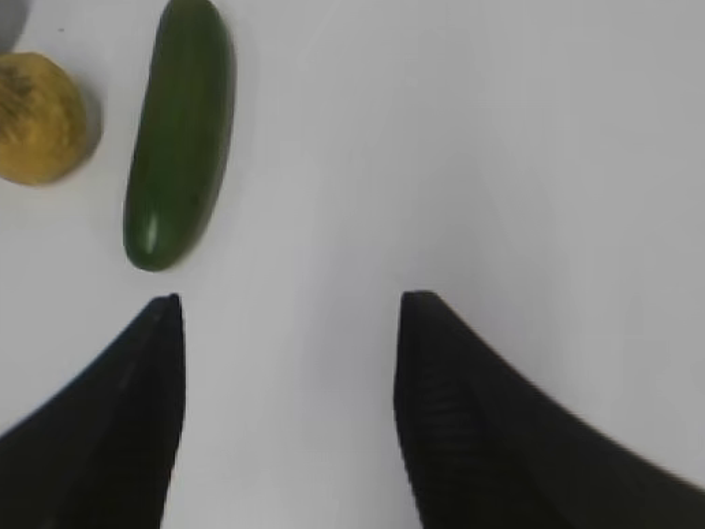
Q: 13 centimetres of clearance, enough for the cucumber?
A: Yes.
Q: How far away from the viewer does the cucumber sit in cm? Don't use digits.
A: Thirty-seven centimetres.
